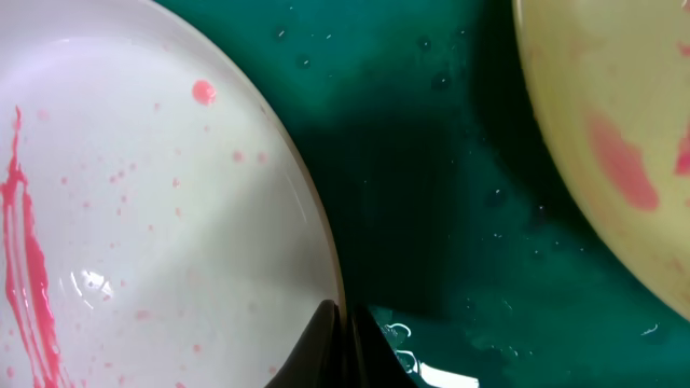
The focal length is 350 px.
the white plate near x=183, y=240 distance from fingertips (inches) = 2.3
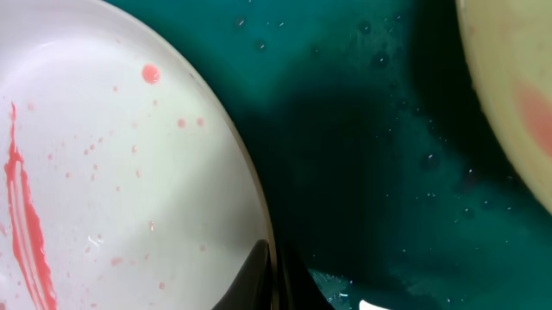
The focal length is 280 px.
the white plate near x=148, y=201 distance from fingertips (inches) = 2.0
